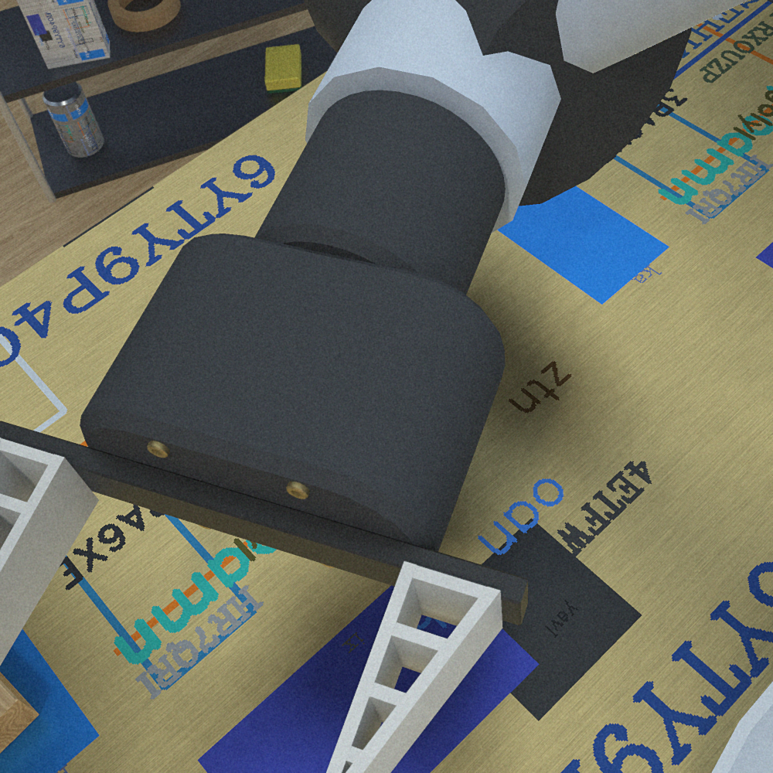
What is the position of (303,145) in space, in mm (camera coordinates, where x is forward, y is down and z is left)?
(449, -109, 38)

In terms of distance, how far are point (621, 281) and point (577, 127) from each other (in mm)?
98

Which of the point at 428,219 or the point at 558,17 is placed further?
the point at 558,17

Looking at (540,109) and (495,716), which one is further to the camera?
(495,716)

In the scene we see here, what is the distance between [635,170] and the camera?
0.422 metres

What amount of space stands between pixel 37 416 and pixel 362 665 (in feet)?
0.529

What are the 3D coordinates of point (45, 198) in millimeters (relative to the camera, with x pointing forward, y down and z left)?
(1693, -321, 581)

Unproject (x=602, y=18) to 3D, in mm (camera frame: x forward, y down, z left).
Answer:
(263, -97, -57)

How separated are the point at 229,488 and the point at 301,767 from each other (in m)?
0.119

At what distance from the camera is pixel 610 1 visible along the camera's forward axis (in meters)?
0.257

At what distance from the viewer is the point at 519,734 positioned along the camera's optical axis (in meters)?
0.300

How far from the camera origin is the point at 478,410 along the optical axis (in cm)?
23.0

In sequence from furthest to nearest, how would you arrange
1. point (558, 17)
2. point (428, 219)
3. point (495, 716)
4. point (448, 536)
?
point (448, 536)
point (495, 716)
point (558, 17)
point (428, 219)

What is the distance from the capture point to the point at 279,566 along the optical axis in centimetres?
33.7

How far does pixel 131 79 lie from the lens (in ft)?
6.058

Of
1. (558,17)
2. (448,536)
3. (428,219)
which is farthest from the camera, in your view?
(448,536)

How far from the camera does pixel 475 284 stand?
0.396m

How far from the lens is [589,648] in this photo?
0.312 meters

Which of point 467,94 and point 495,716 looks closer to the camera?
point 467,94

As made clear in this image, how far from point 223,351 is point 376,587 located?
0.440 feet

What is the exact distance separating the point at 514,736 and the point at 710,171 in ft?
0.817

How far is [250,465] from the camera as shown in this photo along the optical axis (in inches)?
8.25

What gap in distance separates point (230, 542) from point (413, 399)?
0.151 m
